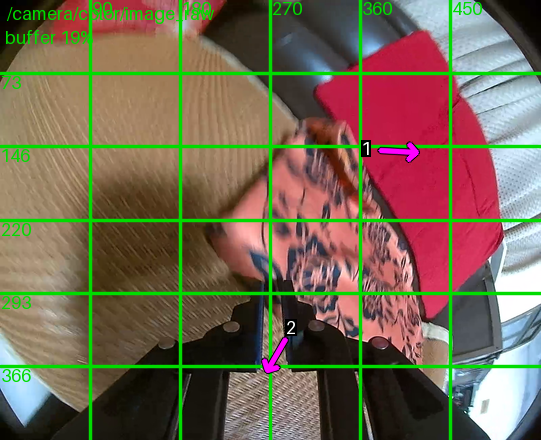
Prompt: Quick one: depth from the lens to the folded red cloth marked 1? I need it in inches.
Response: 15.0 inches.

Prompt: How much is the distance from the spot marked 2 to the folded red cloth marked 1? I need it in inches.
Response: 20.7 inches.

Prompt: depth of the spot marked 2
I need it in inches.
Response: 5.6 inches.

